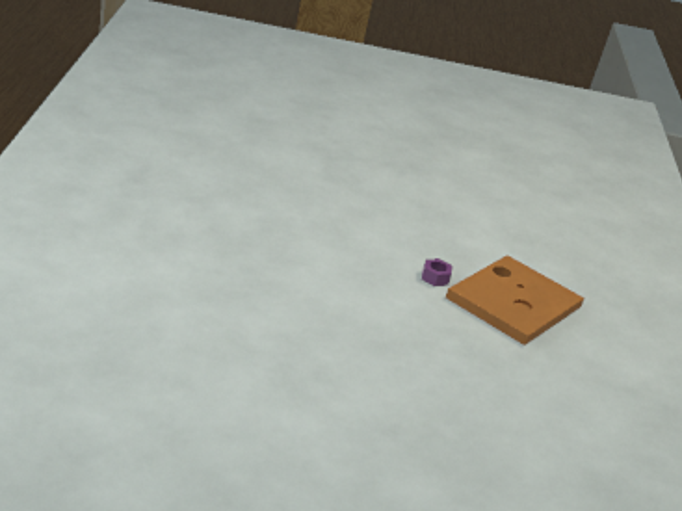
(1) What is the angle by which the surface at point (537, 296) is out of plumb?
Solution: Roughly 89 degrees
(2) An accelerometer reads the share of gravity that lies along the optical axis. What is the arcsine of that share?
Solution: Roughly 31 degrees
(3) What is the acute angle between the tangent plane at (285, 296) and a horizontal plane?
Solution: Roughly 0 degrees
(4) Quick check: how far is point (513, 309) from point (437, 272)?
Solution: Roughly 3 inches
